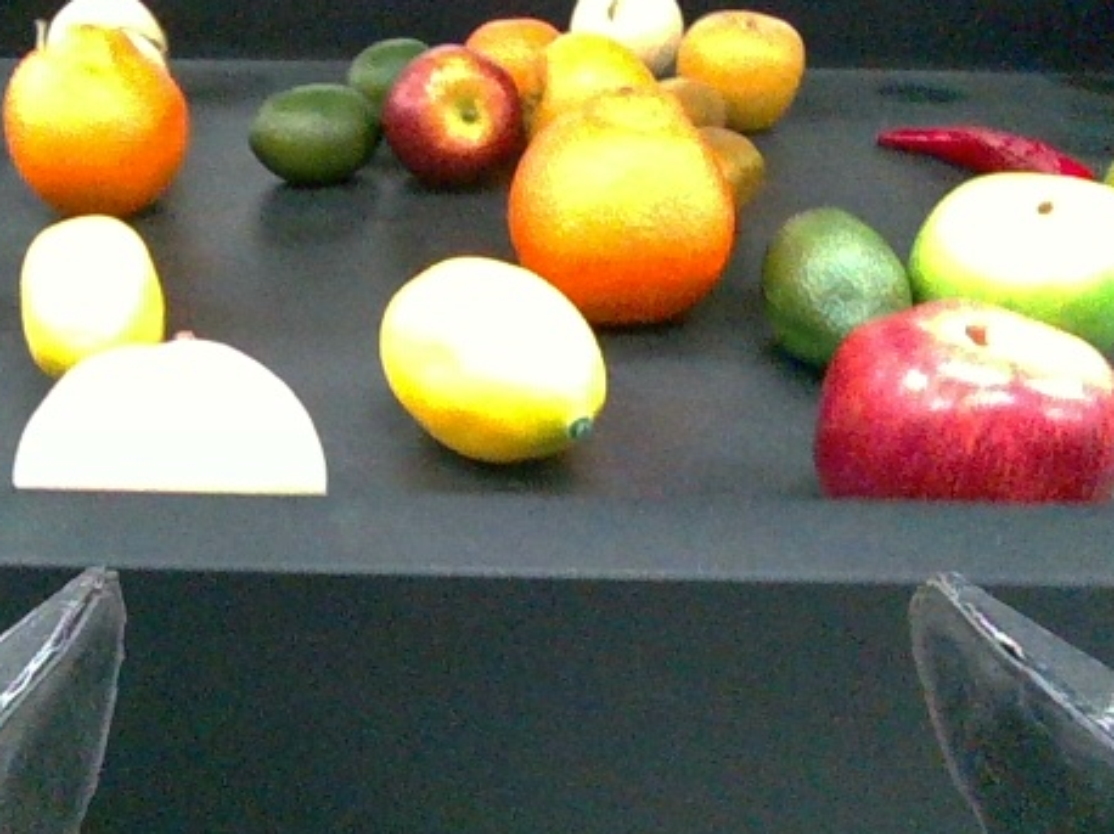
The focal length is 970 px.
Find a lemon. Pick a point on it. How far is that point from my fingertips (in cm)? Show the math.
Where the fingertips would meet: at (507, 608), depth: about 10.0 cm
Lemon: at (492, 356), depth: about 30.8 cm
Ahead = object depth - fingertip depth = 30.8 - 10.0 = 20.8 cm
Right of the fingertips: about 1.2 cm
Down from the fingertips: about -3.4 cm
Distance = sqrt(ahead^2 + right^2 + down^2) = sqrt(20.8^2 + 1.2^2 + (-3.4)^2) = 21.1 cm
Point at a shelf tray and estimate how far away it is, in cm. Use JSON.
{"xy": [383, 188], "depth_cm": 58.2}
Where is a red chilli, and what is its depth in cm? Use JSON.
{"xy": [979, 154], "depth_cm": 59.6}
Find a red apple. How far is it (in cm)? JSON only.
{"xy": [969, 407], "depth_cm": 25.3}
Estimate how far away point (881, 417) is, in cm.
26.7
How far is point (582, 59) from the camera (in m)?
0.568
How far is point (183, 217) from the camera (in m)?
0.550
